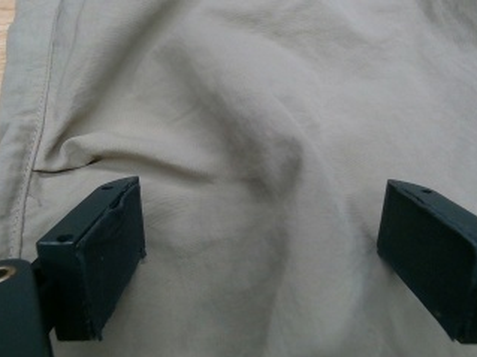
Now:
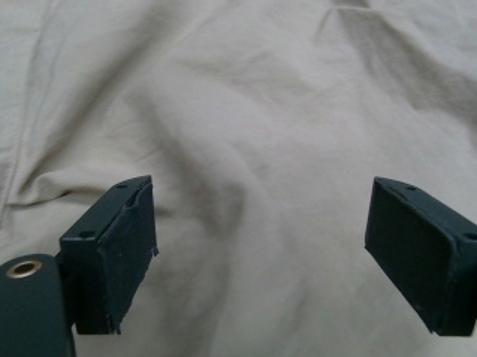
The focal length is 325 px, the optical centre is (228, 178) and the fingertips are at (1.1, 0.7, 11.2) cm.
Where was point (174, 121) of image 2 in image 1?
[212, 73]
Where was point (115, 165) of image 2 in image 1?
[148, 128]
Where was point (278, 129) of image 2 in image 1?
[328, 85]
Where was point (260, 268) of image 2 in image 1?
[319, 235]
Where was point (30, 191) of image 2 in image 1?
[58, 157]
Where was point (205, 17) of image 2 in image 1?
out of view
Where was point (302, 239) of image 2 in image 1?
[365, 206]
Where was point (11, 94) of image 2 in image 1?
[35, 56]
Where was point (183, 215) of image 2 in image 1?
[225, 180]
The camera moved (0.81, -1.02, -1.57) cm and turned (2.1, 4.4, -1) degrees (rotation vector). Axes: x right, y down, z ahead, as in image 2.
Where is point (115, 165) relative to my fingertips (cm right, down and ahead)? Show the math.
Same point in image 1: (148, 128)
Lens distortion: small
Without the rotation = (148, 128) rotated by (-2.1, -4.4, 1) degrees = (122, 138)
Parallax in y = 138 - 165 = -27 px
Pixels from centre = 138 - 178 = -40 px
Depth = (focal length · move down - pixels from centre · move ahead) / parallax = (325 · (-1.02) - (-40) · (-1.57)) / (-27) = (-331.5 - 62.8) / (-27) = -394.3 / (-27) = 14.6 cm
Right of the camera = (x - centre x) · depth / focal length = (115 - 228) · 14.6 / 325 = -5.1 cm
Down from the camera = (y - centre y) · depth / focal length = (165 - 178) · 14.6 / 325 = -0.6 cm
From the fingertips = (right, down, depth) - fingertips = (-5.1, -0.6, 14.6) - (1.1, 0.7, 11.2) = (-6.2, -1.3, 3.4) cm
Is that point where the fingertips would close? no
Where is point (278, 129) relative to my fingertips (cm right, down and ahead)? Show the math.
Same point in image 1: (328, 85)
Lens distortion: small
Without the rotation = (328, 85) rotated by (-2.1, -4.4, 1) degrees = (302, 101)
Parallax in y = 101 - 129 = -28 px
Pixels from centre = 101 - 178 = -77 px
Depth = (focal length · move down - pixels from centre · move ahead) / parallax = (325 · (-1.02) - (-77) · (-1.57)) / (-28) = (-331.5 - 120.89) / (-28) = -452.39 / (-28) = 16.2 cm
Right of the camera = (x - centre x) · depth / focal length = (278 - 228) · 16.2 / 325 = 2.5 cm
Down from the camera = (y - centre y) · depth / focal length = (129 - 178) · 16.2 / 325 = -2.4 cm
From the fingertips = (right, down, depth) - fingertips = (2.5, -2.4, 16.2) - (1.1, 0.7, 11.2) = (1.4, -3.1, 5.0) cm
Is that point where the fingertips would close? no
